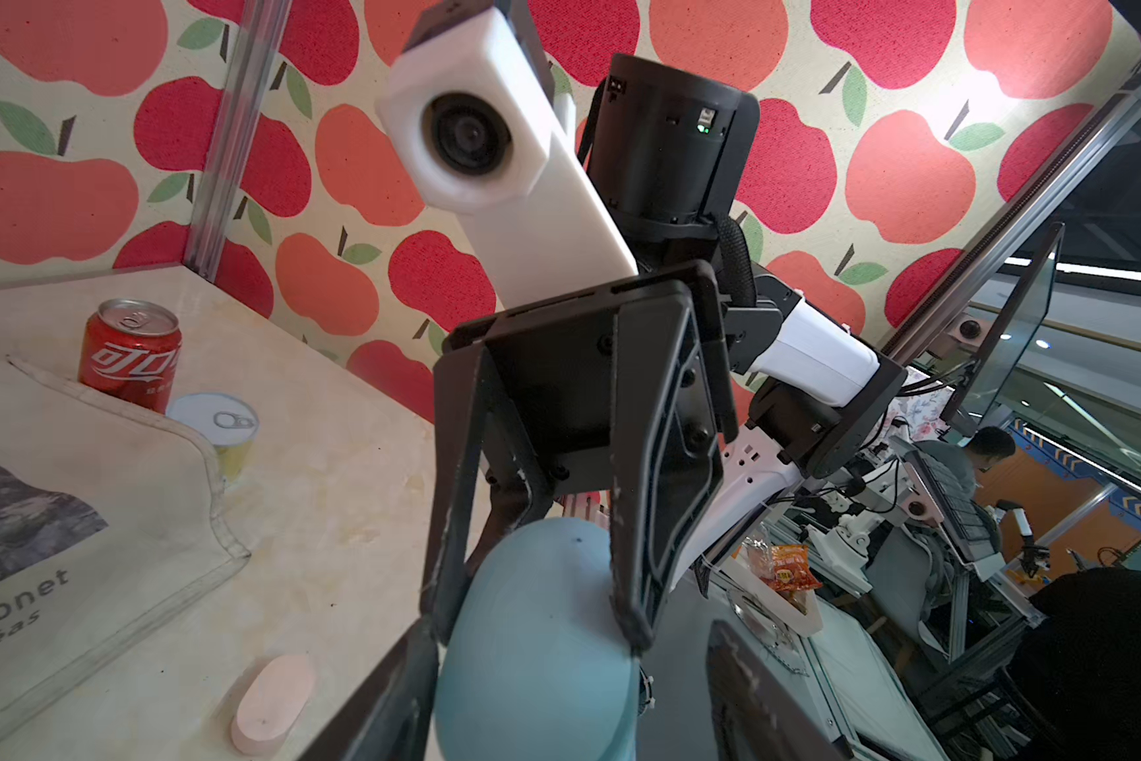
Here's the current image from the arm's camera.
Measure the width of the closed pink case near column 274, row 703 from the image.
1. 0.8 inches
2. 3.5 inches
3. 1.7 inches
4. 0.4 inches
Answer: 3. 1.7 inches
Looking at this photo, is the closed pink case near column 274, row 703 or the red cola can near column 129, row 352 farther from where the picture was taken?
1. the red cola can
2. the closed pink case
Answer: 1. the red cola can
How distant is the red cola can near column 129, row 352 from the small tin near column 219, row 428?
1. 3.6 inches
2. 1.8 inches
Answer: 1. 3.6 inches
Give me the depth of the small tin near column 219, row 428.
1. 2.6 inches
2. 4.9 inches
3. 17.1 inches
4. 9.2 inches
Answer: 3. 17.1 inches
